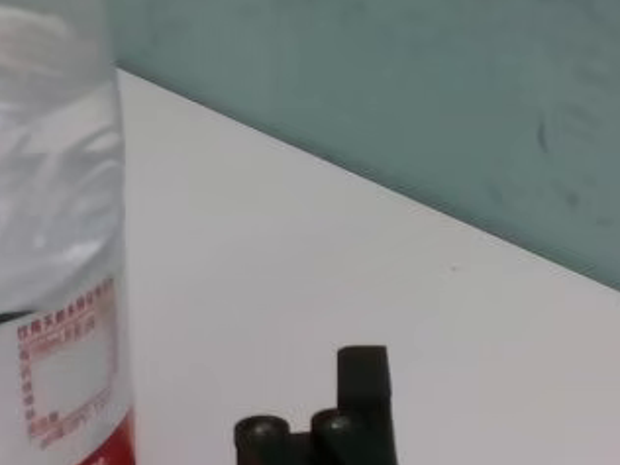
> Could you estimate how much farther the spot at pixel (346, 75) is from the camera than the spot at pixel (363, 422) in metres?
0.383 meters
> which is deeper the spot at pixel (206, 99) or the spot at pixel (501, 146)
The spot at pixel (206, 99)
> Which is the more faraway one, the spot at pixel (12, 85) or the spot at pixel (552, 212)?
The spot at pixel (552, 212)
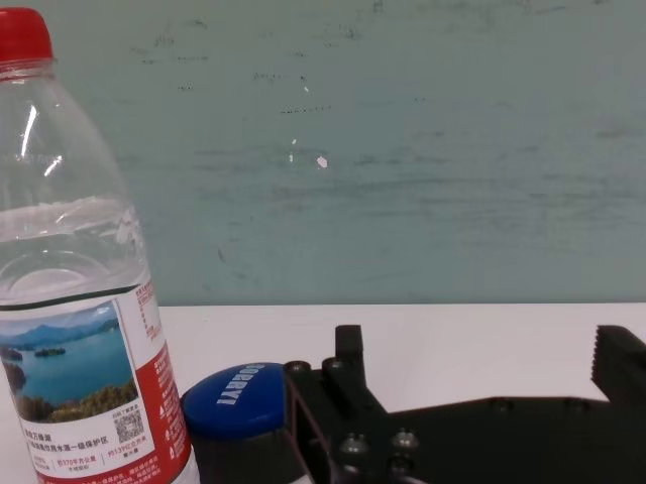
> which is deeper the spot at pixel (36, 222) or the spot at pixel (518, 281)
The spot at pixel (518, 281)
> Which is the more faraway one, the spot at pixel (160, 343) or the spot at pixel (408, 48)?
The spot at pixel (408, 48)
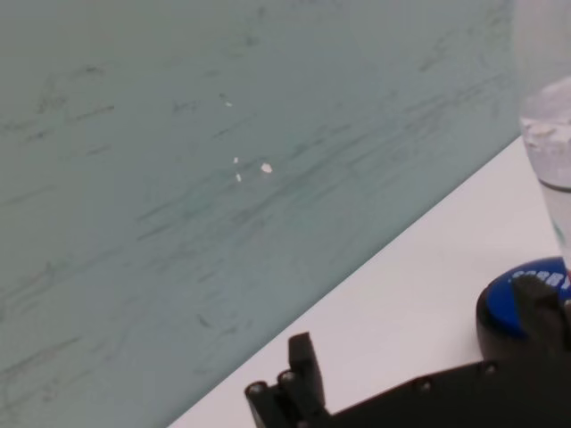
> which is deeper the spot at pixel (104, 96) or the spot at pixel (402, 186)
The spot at pixel (402, 186)
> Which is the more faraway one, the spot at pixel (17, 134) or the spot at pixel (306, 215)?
The spot at pixel (306, 215)
